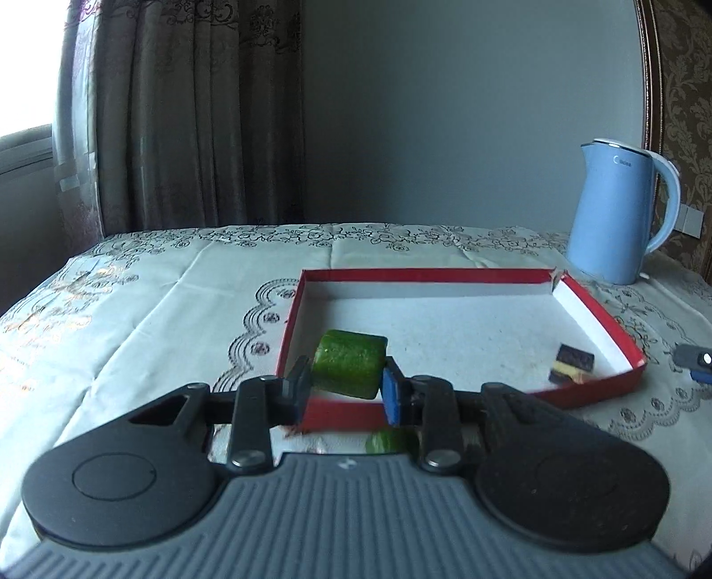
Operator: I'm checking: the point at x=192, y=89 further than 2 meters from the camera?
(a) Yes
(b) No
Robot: b
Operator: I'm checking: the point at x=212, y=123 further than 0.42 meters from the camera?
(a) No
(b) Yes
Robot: b
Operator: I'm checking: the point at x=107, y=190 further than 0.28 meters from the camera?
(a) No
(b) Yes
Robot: b
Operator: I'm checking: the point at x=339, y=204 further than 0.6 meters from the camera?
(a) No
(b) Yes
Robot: b
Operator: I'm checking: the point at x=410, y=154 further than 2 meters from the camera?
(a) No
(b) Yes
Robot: a
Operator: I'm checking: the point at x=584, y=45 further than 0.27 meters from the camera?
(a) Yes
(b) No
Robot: a
